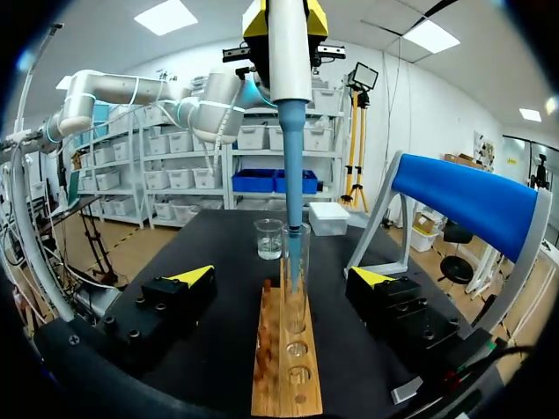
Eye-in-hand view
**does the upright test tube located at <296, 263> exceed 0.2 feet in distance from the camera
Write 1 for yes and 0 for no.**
1

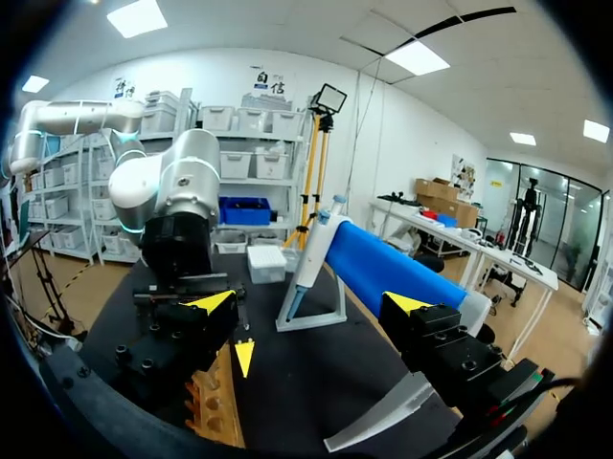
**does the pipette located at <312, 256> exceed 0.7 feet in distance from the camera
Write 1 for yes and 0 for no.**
1

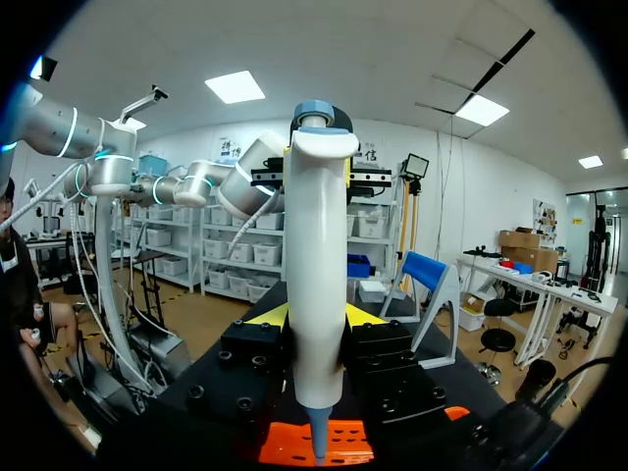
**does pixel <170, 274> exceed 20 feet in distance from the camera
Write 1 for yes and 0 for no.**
0

